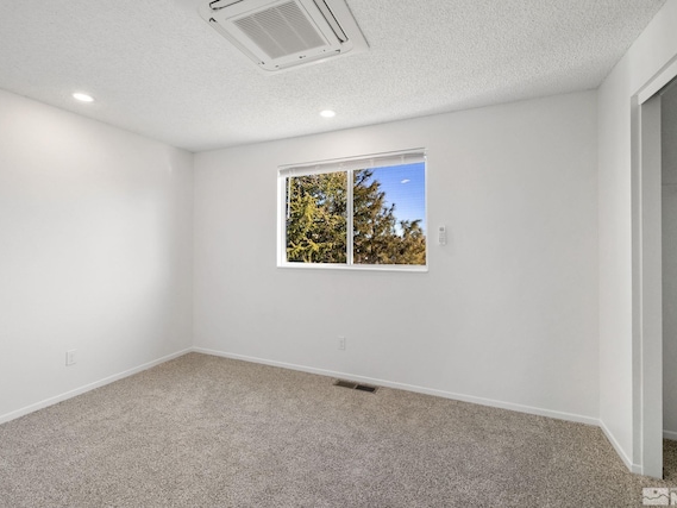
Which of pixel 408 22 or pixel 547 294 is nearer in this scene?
pixel 408 22

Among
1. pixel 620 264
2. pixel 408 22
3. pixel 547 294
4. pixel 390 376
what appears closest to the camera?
pixel 408 22

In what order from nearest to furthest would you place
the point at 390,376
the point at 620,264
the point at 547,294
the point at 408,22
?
the point at 408,22
the point at 620,264
the point at 547,294
the point at 390,376

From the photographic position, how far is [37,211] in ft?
8.85

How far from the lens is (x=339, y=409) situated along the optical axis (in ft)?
8.96

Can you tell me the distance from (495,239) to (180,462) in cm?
270

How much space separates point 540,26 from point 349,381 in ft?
9.83

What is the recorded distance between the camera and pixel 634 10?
1678 millimetres

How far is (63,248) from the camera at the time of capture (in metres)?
2.89

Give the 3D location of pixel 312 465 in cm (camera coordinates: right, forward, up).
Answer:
(-15, 203, -125)

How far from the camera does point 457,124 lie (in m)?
2.91

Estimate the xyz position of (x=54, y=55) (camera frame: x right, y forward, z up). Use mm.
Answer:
(-1696, 2030, 1184)

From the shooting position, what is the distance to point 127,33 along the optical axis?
1832 millimetres

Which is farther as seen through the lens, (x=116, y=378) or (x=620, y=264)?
(x=116, y=378)

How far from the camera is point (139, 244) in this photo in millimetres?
3557

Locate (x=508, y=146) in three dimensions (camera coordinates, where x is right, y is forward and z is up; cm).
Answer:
(135, 274, 85)

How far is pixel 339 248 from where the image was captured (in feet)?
11.6

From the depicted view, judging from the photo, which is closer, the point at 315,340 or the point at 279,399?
the point at 279,399

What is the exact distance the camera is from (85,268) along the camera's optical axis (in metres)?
3.05

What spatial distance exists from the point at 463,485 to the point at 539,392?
1.20 m

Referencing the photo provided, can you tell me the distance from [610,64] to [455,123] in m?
1.04

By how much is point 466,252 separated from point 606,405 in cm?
139

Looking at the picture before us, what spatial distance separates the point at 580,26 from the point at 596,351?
2.11m
